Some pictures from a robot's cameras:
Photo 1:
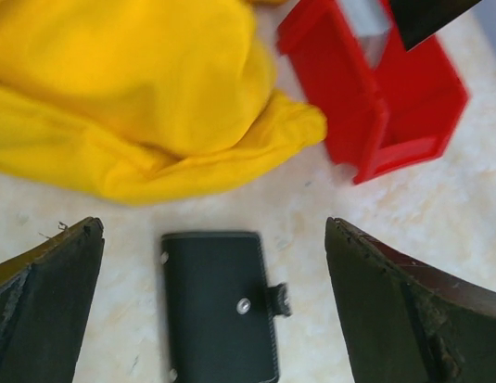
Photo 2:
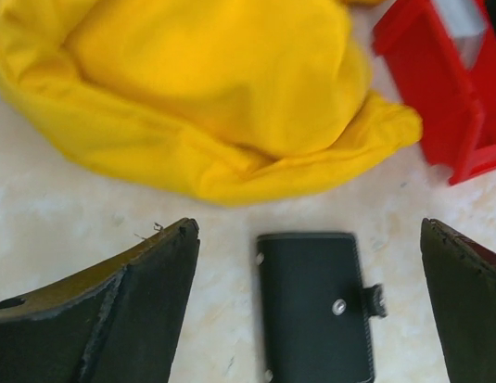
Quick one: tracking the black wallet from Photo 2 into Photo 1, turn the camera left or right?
left

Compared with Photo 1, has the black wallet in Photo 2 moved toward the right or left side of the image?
right

